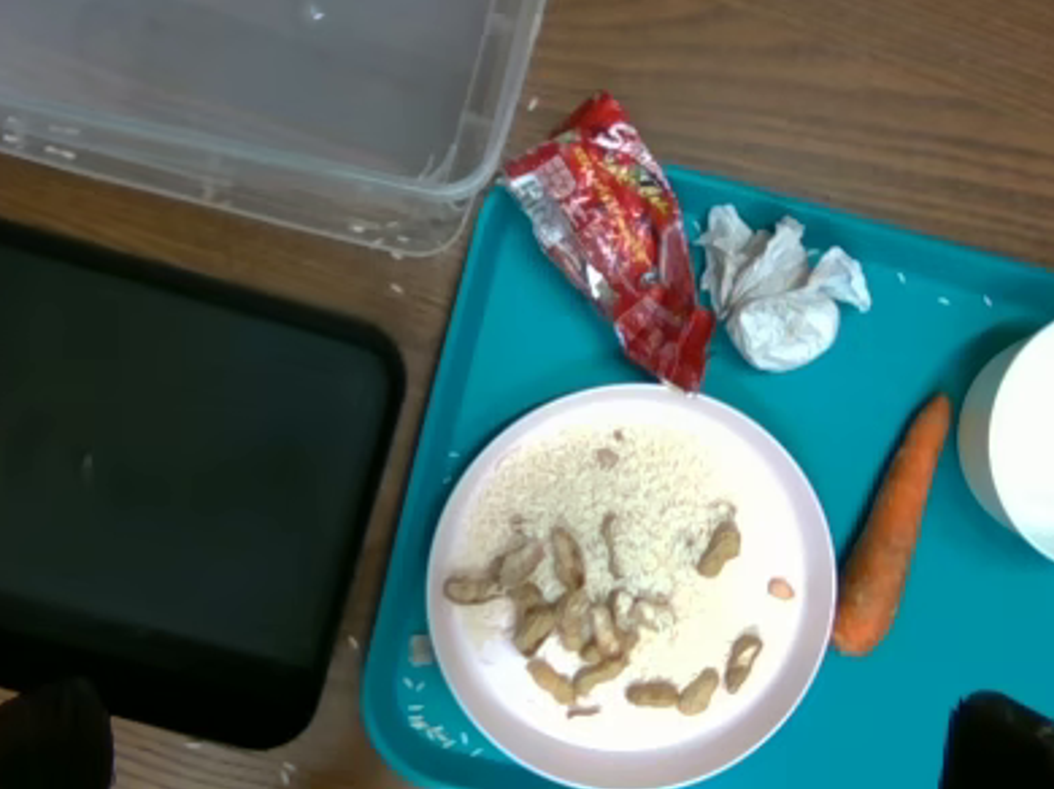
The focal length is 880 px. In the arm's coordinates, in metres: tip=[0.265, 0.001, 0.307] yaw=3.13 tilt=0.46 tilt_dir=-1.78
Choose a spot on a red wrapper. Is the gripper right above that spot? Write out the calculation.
Red wrapper: pixel (590, 187)
Where the gripper would land: (461, 490)
Offset right in the picture ≈ 0.055 m
Offset up in the picture ≈ 0.134 m
Picture right, in the arm's axes = (cos(yaw), sin(yaw)) = (cos(3.13), sin(3.13)) = (-1.000, 0.012)
Picture up, in the arm's axes = (-sin(yaw), cos(yaw)) = (-0.012, -1.000)
Move = offset right × picture right + offset up × picture up = 0.055 × (-1.000, 0.012) + 0.134 × (-0.012, -1.000) = (-0.057, -0.133) m
Goal = tip + move = (0.265, 0.001) + (-0.057, -0.133) = (0.208, -0.132) m
Length of the move = √((-0.057)² + (-0.133)²) = 0.145 m
Lined up (within 0.02 m)? 0.145 ≥ 0.02, so no
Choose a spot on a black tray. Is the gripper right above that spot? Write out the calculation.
Black tray: pixel (31, 457)
Where the gripper would land: (461, 490)
Offset right in the picture ≈ -0.193 m
Offset up in the picture ≈ 0.012 m
Picture right, in the arm's axes = (cos(yaw), sin(yaw)) = (cos(3.13), sin(3.13)) = (-1.000, 0.012)
Picture up, in the arm's axes = (-sin(yaw), cos(yaw)) = (-0.012, -1.000)
Move = offset right × picture right + offset up × picture up = -0.193 × (-1.000, 0.012) + 0.012 × (-0.012, -1.000) = (0.193, -0.014) m
Goal = tip + move = (0.265, 0.001) + (0.193, -0.014) = (0.458, -0.013) m
Length of the move = √(0.193² + (-0.014)²) = 0.194 m
Lined up (within 0.02 m)? 0.194 ≥ 0.02, so no
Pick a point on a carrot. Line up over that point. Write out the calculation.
Carrot: pixel (879, 563)
Where the gripper would land: (461, 490)
Offset right in the picture ≈ 0.189 m
Offset up in the picture ≈ -0.033 m
Picture right, in the arm's axes = (cos(yaw), sin(yaw)) = (cos(3.13), sin(3.13)) = (-1.000, 0.012)
Picture up, in the arm's axes = (-sin(yaw), cos(yaw)) = (-0.012, -1.000)
Move = offset right × picture right + offset up × picture up = 0.189 × (-1.000, 0.012) + (-0.033) × (-0.012, -1.000) = (-0.189, 0.035) m
Goal = tip + move = (0.265, 0.001) + (-0.189, 0.035) = (0.076, 0.036) m
Length of the move = √((-0.189)² + 0.035²) = 0.192 m
Lined up to begin with (within 0.02 m)? 0.192 ≥ 0.02, so no
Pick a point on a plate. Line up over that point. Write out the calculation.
Plate: pixel (631, 749)
Where the gripper would land: (461, 490)
Offset right in the picture ≈ 0.080 m
Offset up in the picture ≈ -0.122 m
Picture right, in the arm's axes = (cos(yaw), sin(yaw)) = (cos(3.13), sin(3.13)) = (-1.000, 0.012)
Picture up, in the arm's axes = (-sin(yaw), cos(yaw)) = (-0.012, -1.000)
Move = offset right × picture right + offset up × picture up = 0.080 × (-1.000, 0.012) + (-0.122) × (-0.012, -1.000) = (-0.079, 0.123) m
Goal = tip + move = (0.265, 0.001) + (-0.079, 0.123) = (0.186, 0.124) m
Length of the move = √((-0.079)² + 0.123²) = 0.146 m
Lined up to begin with (within 0.02 m)? 0.146 ≥ 0.02, so no
